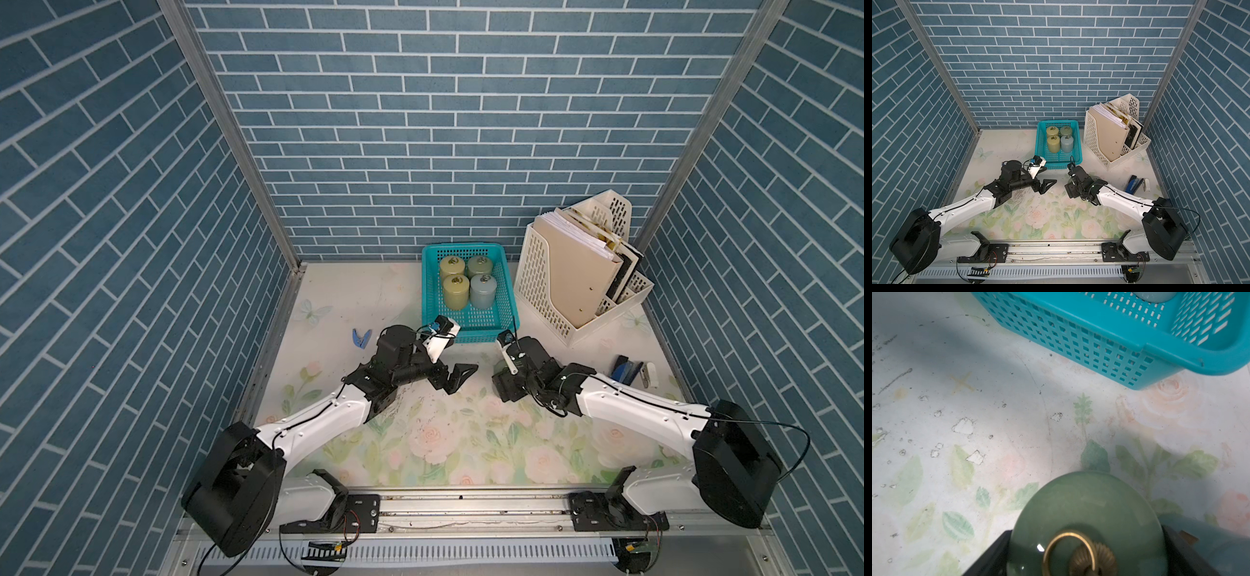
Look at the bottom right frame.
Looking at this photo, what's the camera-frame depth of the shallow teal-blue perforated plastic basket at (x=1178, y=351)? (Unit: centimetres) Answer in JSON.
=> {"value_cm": 9.2}
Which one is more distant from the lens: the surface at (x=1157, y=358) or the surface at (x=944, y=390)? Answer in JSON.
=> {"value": "surface at (x=944, y=390)"}
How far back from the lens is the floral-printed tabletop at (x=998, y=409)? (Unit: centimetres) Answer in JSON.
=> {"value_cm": 20.0}
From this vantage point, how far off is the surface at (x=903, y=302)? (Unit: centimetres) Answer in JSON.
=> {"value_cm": 23.6}
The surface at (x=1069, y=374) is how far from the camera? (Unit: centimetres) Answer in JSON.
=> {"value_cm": 20.5}
